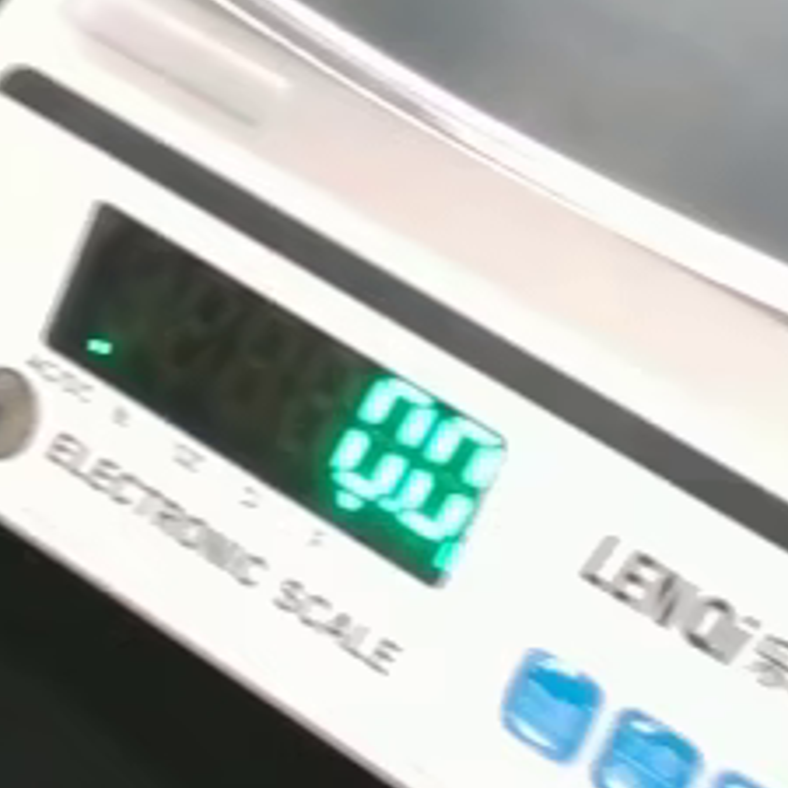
From the camera, how far is the display at 162,327?
330 millimeters

Let's figure out how wide the display at 162,327 is.
24 millimeters

